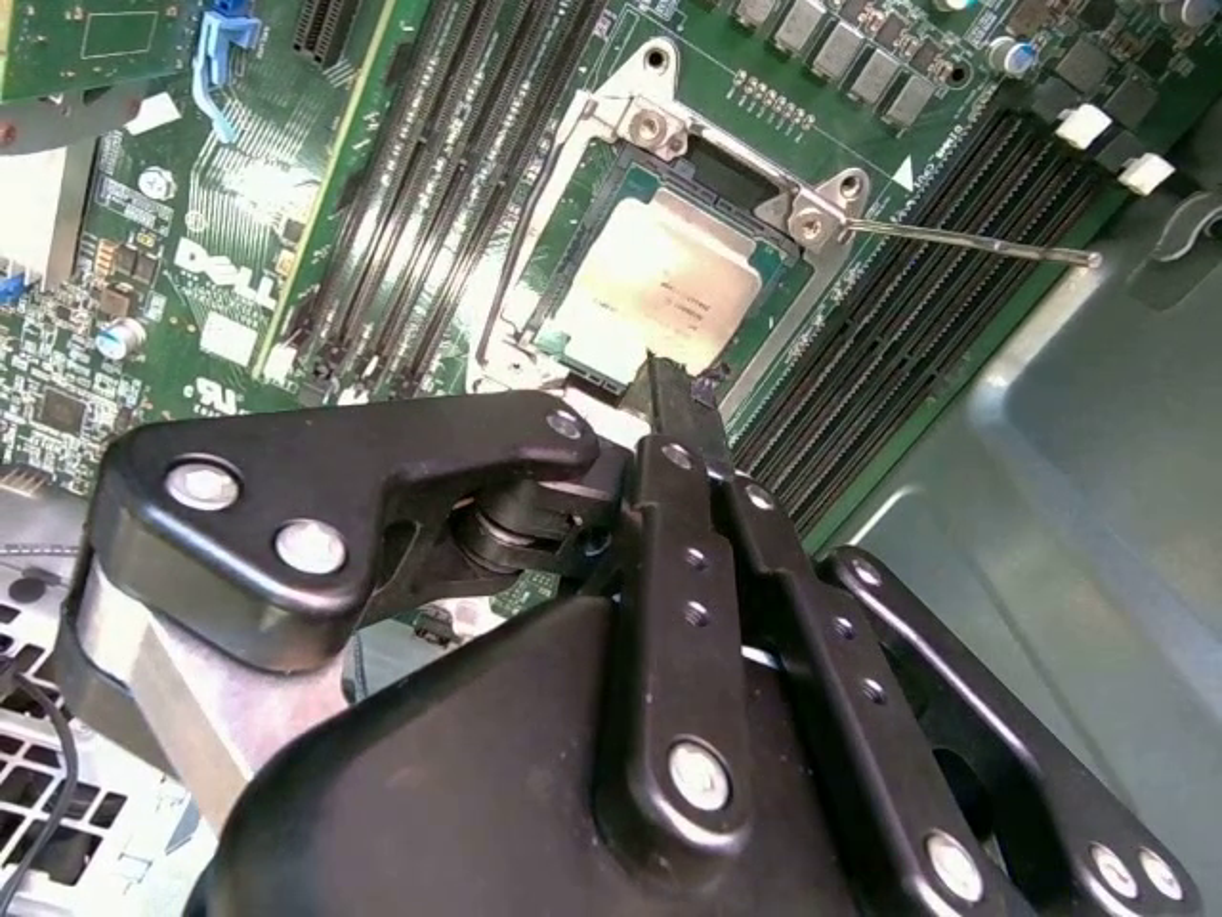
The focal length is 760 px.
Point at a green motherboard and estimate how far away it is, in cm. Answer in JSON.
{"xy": [464, 195], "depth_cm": 18.3}
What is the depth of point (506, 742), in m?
0.064
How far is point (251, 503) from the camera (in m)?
0.070
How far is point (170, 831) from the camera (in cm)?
22.8
